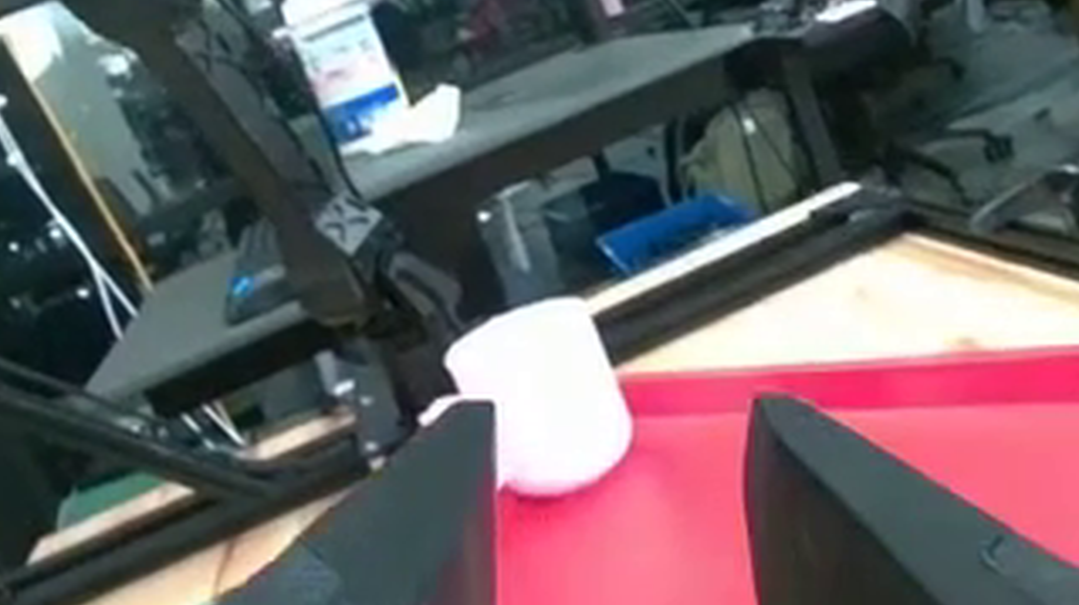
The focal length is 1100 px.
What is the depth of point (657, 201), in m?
3.592
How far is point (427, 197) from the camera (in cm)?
108.5
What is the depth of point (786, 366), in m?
0.610
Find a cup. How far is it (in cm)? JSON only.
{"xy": [525, 363], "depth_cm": 58.9}
